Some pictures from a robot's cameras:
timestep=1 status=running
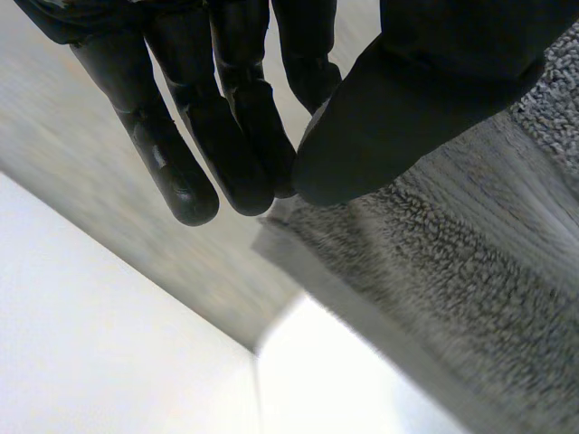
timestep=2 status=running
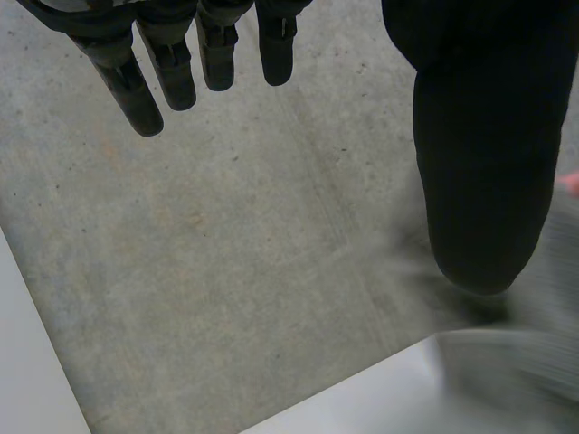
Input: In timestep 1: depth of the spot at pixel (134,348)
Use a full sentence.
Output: Seen from the camera, the spot at pixel (134,348) lies at a depth of 20.6 inches.
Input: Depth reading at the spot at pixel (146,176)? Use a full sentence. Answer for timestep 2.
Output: In camera coordinates, the spot at pixel (146,176) has a depth of 26.3 inches.
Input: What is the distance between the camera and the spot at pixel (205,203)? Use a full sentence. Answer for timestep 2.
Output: From the lens, the spot at pixel (205,203) is about 26.9 inches away.
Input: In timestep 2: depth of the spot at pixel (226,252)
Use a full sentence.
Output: Looking through the camera, the spot at pixel (226,252) is about 27.1 inches away.
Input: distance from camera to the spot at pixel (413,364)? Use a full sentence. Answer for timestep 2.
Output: The picture puts the spot at pixel (413,364) at a depth of 26.4 inches.
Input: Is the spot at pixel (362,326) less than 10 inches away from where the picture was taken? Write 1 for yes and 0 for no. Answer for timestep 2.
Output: 0
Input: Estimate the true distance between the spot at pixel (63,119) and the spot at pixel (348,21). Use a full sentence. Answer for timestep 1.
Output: The segment joining the spot at pixel (63,119) and the spot at pixel (348,21) has a length of 21.5 inches.
